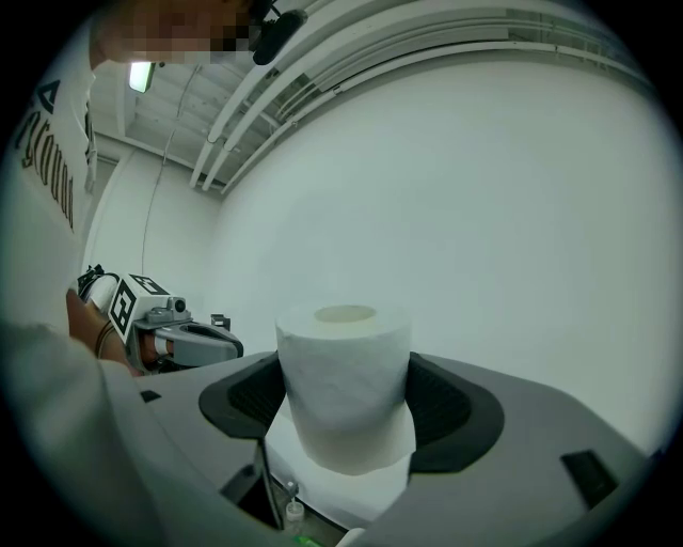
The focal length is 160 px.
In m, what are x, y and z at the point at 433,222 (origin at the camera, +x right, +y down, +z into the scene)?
(0.238, -0.130, 0.380)

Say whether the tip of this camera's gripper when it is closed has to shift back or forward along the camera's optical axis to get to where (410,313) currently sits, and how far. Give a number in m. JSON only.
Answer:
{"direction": "forward", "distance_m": 0.270}

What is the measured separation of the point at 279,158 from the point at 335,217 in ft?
2.97

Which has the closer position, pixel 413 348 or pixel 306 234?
pixel 413 348

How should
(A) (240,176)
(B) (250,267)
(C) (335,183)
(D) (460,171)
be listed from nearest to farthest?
(D) (460,171) → (C) (335,183) → (B) (250,267) → (A) (240,176)

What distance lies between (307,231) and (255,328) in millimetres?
564

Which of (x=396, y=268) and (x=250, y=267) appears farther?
(x=250, y=267)

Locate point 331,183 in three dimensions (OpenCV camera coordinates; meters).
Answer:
(-0.048, -0.375, 0.626)

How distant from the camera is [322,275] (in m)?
0.56

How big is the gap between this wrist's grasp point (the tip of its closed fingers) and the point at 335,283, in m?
0.41

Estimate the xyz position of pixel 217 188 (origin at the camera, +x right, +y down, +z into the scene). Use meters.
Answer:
(-1.682, -1.123, 1.691)

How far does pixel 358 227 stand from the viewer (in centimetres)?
51.1

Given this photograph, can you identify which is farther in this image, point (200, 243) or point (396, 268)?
point (200, 243)

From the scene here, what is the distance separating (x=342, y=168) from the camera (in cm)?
60.9

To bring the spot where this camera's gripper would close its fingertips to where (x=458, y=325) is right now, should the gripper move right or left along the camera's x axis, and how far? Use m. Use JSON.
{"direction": "right", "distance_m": 0.268}

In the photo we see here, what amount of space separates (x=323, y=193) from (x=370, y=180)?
0.705 ft

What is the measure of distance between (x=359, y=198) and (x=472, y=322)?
19.48 inches

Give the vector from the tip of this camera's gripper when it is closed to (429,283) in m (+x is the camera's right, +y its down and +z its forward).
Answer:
(0.218, -0.026, 0.257)

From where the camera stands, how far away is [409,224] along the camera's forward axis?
417mm

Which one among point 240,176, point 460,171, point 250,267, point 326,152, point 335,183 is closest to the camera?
point 460,171

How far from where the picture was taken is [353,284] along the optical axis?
48.0 cm

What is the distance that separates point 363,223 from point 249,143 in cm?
200.5

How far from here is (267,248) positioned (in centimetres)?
80.8

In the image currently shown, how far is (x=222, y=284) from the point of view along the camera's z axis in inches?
45.83

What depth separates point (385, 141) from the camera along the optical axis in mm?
511

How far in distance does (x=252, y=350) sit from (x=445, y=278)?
92.0cm

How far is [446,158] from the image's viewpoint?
377mm
